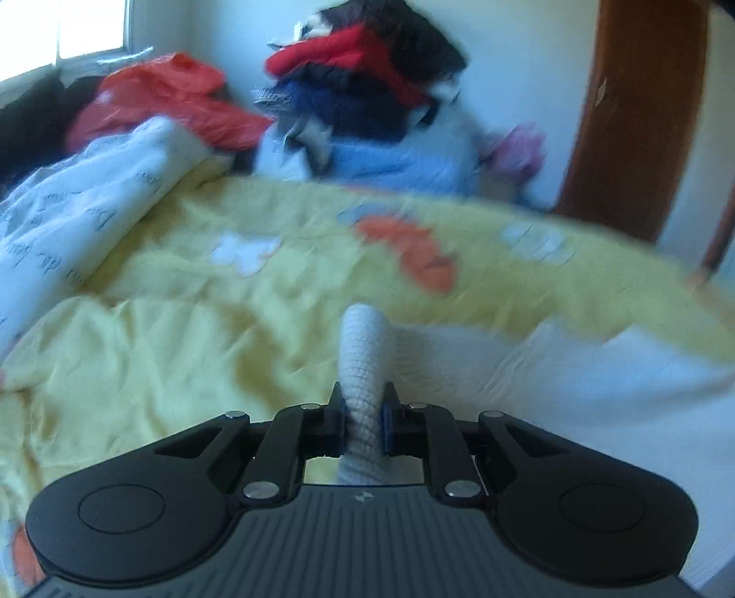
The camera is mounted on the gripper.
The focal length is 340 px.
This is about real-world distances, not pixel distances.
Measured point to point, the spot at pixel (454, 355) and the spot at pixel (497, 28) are 82.5 in apart.
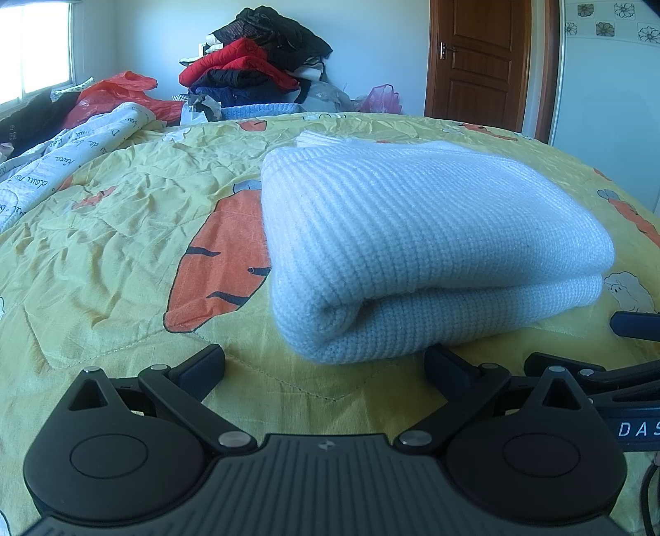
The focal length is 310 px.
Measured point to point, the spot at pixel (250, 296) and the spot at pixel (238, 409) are 3.0 in apart.
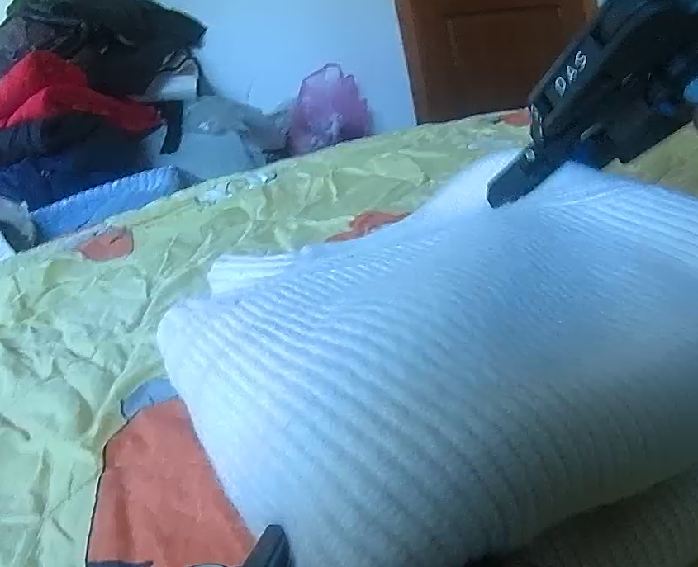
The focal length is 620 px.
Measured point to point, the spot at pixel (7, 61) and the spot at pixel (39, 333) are 64.2 in apart.
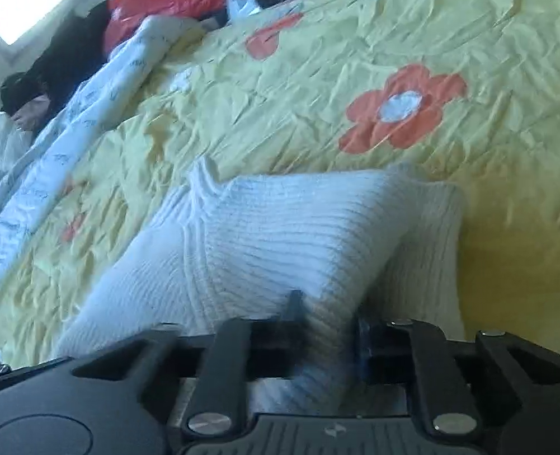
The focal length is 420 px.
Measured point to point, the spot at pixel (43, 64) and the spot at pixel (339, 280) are 47.3 in apart.
